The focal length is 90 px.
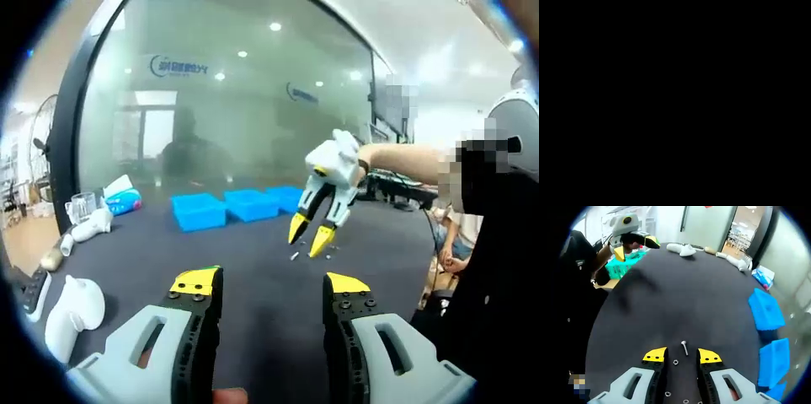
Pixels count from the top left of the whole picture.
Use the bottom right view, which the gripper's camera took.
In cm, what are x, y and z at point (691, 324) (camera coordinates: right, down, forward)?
(1.5, 3.2, 16.1)

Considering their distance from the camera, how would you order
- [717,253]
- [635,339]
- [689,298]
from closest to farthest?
[635,339]
[689,298]
[717,253]

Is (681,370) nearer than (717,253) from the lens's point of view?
Yes

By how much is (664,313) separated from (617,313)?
106 millimetres

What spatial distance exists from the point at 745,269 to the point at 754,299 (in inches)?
9.71

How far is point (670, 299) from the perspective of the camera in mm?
187

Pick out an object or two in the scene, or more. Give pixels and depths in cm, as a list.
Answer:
- screw [684,344]: 13.4 cm

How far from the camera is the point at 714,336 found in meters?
0.15

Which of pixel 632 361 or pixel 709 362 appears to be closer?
pixel 709 362

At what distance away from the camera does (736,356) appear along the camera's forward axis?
0.13 metres

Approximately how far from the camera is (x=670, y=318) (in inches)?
6.43

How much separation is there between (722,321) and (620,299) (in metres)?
0.24

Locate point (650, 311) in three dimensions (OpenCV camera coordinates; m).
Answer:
(-0.064, 0.006, 0.165)

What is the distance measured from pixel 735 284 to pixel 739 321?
152mm

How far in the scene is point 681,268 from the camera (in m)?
0.26

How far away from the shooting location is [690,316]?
171 mm

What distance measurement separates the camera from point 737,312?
195 millimetres

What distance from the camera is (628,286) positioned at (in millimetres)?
193
